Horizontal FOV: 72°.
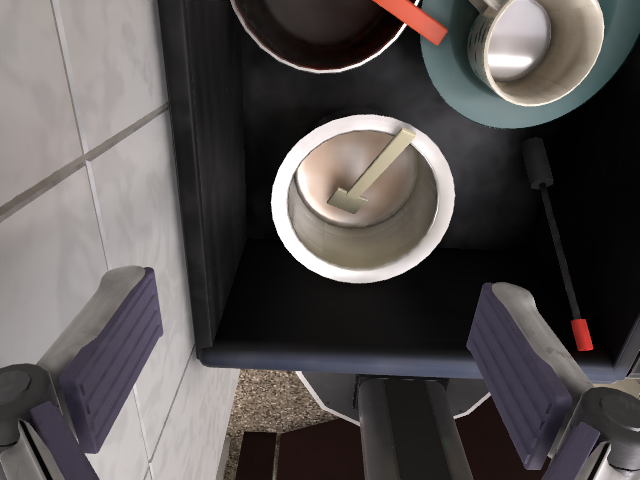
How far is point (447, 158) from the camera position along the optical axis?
0.48 meters

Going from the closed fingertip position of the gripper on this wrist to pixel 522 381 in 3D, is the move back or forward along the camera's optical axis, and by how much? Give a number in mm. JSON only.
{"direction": "back", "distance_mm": 30}

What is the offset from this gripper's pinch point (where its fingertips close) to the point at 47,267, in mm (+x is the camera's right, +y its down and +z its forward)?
(-98, -10, 24)

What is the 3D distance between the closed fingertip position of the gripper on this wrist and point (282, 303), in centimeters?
28.5

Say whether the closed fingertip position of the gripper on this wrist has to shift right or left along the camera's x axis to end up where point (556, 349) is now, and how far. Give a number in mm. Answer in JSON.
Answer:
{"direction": "right", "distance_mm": 57}

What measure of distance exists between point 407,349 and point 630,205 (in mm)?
217

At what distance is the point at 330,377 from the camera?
3.690 ft

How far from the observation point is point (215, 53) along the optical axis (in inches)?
12.66

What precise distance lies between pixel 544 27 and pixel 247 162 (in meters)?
0.30

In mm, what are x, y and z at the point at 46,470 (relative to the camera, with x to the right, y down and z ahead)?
(-45, 38, 72)

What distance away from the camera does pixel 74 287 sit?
0.582 feet

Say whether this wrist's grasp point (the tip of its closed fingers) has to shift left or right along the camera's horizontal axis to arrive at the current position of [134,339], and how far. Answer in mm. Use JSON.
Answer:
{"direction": "left", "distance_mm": 48}

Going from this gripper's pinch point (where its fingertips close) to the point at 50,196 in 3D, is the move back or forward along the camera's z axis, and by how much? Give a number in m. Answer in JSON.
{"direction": "forward", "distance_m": 0.023}

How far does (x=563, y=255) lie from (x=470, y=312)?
9.9cm

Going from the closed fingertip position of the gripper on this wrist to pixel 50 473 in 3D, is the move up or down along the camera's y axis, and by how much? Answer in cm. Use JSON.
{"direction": "down", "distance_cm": 1.8}

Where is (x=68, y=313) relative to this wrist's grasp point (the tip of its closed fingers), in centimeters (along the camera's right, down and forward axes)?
(-9.9, 0.9, 3.9)

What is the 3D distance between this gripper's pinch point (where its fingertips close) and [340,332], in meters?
0.26

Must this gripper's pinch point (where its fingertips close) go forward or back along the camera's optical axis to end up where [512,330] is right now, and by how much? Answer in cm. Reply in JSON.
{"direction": "back", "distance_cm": 2.4}

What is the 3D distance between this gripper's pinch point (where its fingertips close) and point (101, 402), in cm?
6.3

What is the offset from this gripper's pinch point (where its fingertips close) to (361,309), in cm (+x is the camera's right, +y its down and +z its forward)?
(4.0, 4.5, 27.8)
